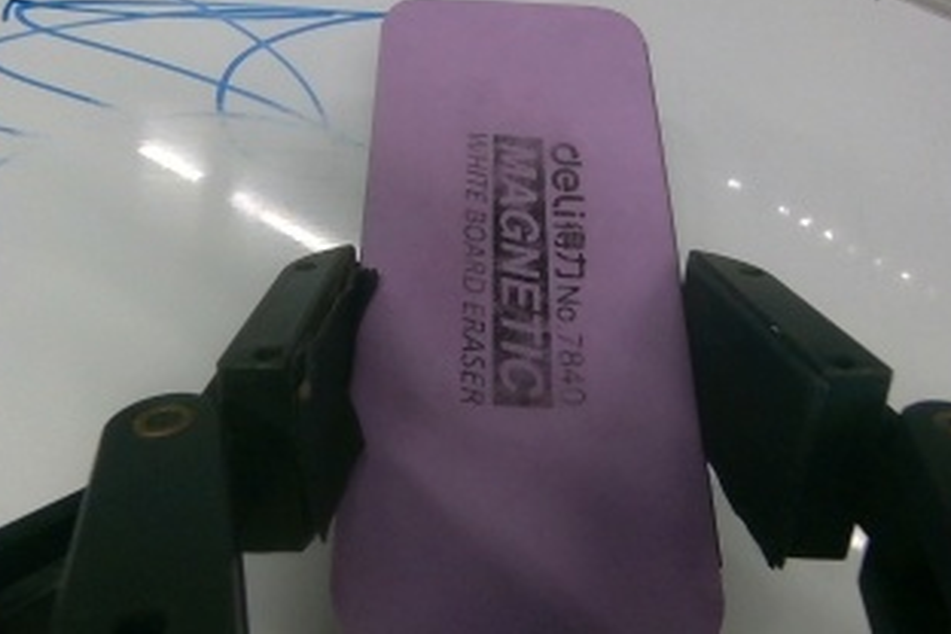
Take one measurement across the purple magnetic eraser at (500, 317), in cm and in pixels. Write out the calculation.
True size ≈ 4.1 cm
Endpoints: (364, 317), (681, 317)
Size in pixels = 681 − 364 = 317 px
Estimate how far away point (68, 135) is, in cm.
13.7
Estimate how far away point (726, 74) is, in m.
0.17
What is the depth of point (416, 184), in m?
0.09
